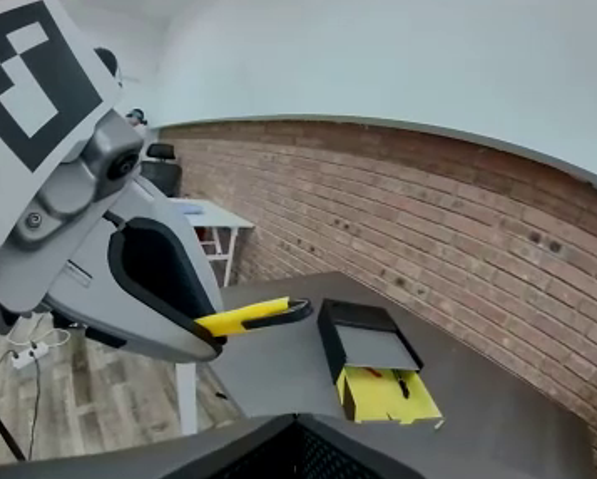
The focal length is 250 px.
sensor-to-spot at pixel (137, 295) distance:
11.3 centimeters
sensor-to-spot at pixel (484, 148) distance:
77.4 centimeters
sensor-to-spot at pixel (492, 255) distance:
75.2 centimeters
